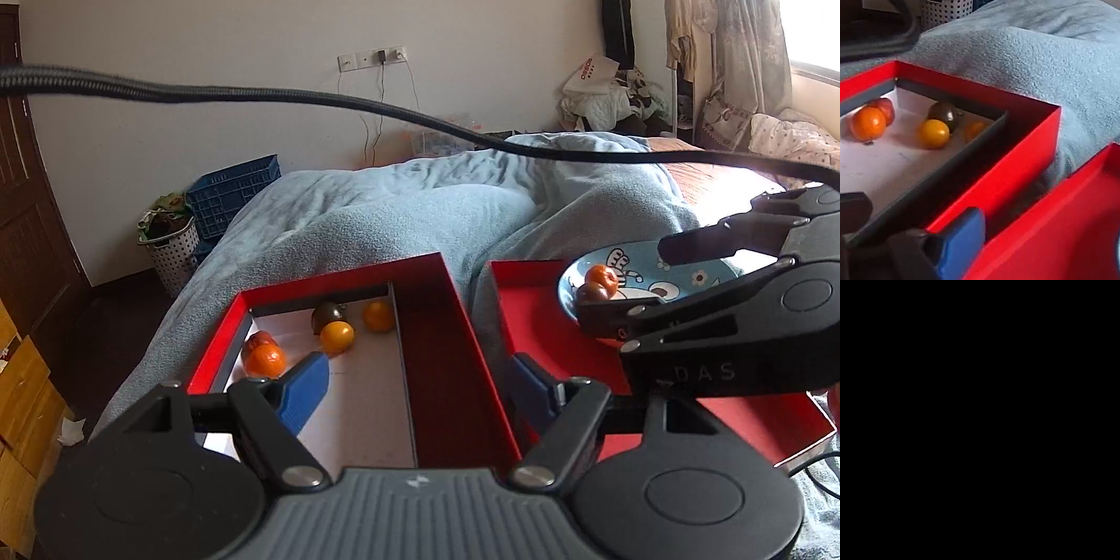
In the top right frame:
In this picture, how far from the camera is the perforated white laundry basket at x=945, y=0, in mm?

1874 millimetres

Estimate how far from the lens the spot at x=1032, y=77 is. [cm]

43.3 centimetres

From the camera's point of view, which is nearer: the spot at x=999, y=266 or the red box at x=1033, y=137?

the spot at x=999, y=266

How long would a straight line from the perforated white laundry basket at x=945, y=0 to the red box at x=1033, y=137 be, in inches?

66.2 inches

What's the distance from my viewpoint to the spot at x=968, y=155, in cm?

37.4 centimetres

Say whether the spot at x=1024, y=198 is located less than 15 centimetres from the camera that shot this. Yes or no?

no

